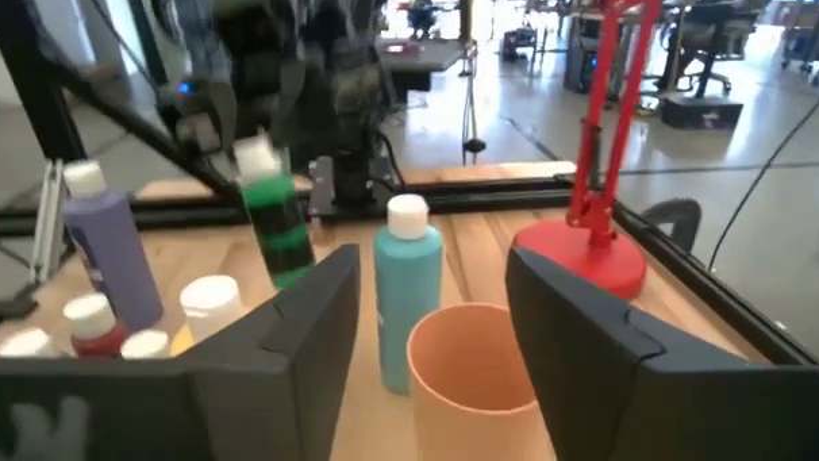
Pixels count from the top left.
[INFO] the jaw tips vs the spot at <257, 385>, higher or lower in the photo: Higher
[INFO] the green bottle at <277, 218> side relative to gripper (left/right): Left
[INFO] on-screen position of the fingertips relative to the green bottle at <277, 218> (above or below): Below
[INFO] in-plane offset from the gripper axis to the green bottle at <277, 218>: Left by 8.9 cm and down by 4.3 cm
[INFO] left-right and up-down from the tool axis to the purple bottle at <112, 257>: Left by 26.6 cm and down by 11.2 cm
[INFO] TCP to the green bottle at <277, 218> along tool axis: 16.9 cm
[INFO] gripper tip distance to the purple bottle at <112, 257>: 38.5 cm
